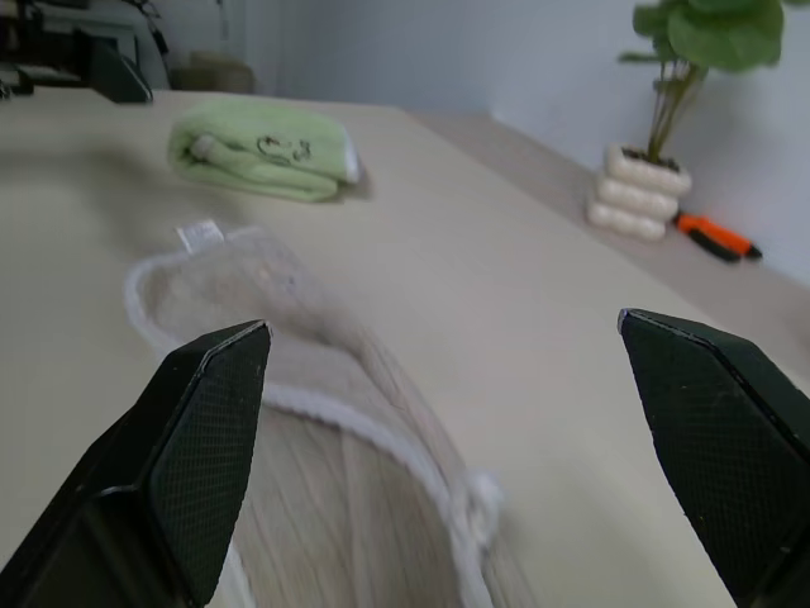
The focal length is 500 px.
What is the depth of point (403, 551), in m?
0.193
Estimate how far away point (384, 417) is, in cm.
21.1
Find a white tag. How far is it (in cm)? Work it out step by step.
Position in the image: (200, 234)
Endpoints: (183, 241), (219, 229)
Size in pixels = √((219 - 183)² + (241 - 229)²) = 38 px
Physical size ≈ 2.4 cm
Depth = focal length × physical size / size in pixels = 500 × 2.4 / 38 = 31.6 cm
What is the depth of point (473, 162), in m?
0.658
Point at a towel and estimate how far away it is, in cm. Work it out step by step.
Position in the image: (251, 145)
Endpoints: (174, 128), (359, 166)
Size in pixels = √((359 - 174)² + (166 - 128)²) = 189 px
Physical size ≈ 16.6 cm
Depth = focal length × physical size / size in pixels = 500 × 16.6 / 189 = 43.9 cm
